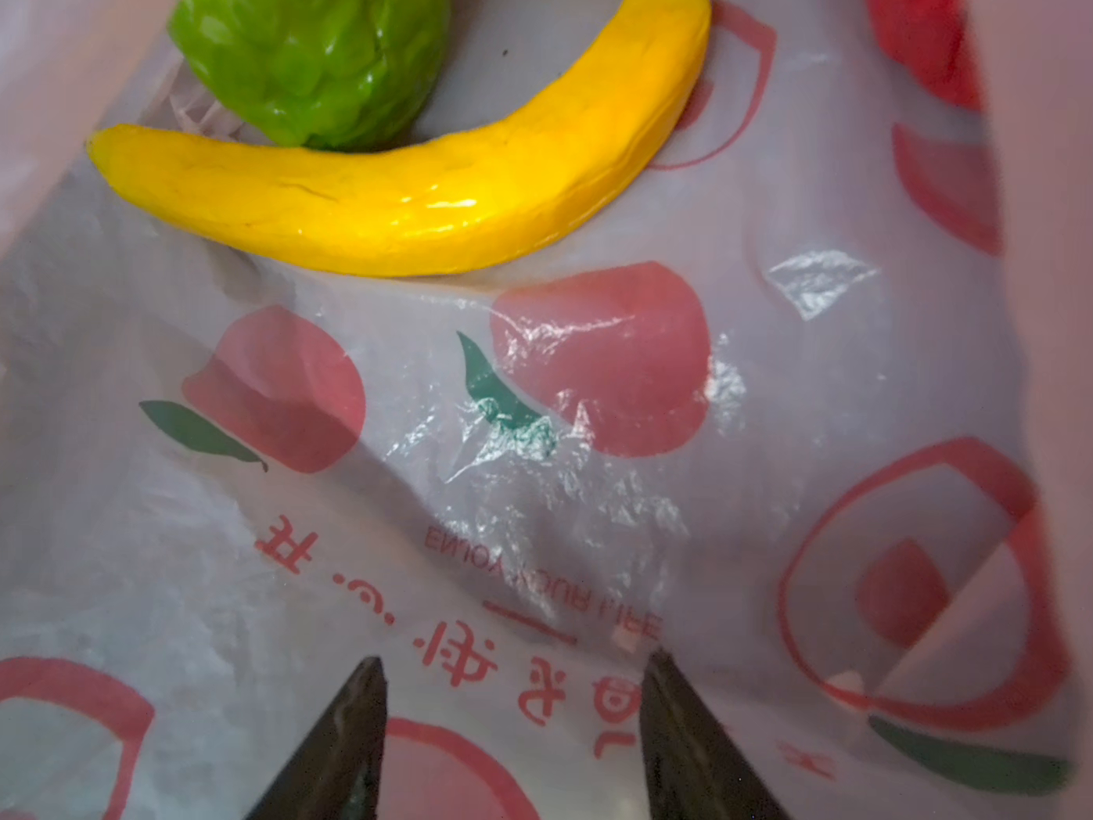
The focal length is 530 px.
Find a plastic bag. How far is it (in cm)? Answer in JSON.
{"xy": [717, 440], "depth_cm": 12.9}
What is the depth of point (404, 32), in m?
0.134
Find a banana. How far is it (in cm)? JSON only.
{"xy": [456, 203], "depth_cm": 13.0}
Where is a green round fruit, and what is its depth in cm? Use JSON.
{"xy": [310, 20], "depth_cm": 12.5}
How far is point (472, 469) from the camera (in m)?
0.147
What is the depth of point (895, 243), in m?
0.120
